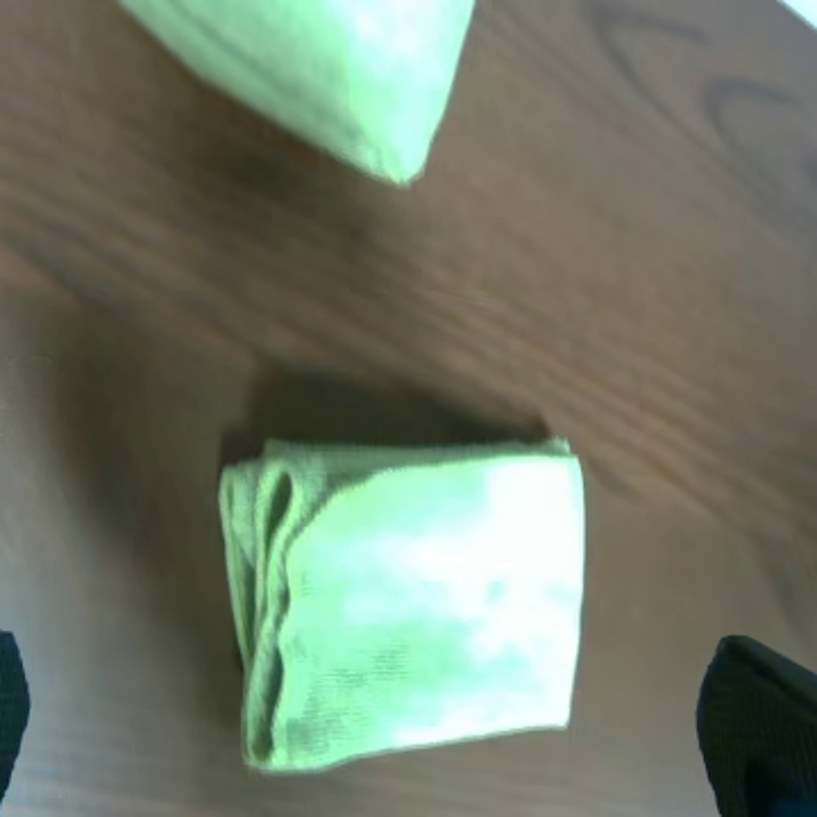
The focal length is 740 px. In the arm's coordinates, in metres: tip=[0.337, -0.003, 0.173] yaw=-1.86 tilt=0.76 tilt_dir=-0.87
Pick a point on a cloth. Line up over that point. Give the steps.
Cloth: at (407, 548)
Where the gripper would land: (107, 575)
Error right in the picture ≈ 0.092 m
Error up in the picture ≈ 0.011 m
Picture right, in the arm's axes = (cos(yaw), sin(yaw)) = (cos(-1.86), sin(-1.86)) = (-0.285, -0.958)
Picture up, in the arm's axes = (-sin(yaw), cos(yaw)) = (0.958, -0.285)
Move = error right × picture right + error up × picture up = 0.092 × (-0.285, -0.958) + 0.011 × (0.958, -0.285) = (-0.016, -0.091) m
Target = tip + move = (0.337, -0.003) + (-0.016, -0.091) = (0.321, -0.094) m
Length of the move = √((-0.016)² + (-0.091)²) = 0.092 m
Lined up before the move (within 0.02 m)? 0.092 ≥ 0.02, so no
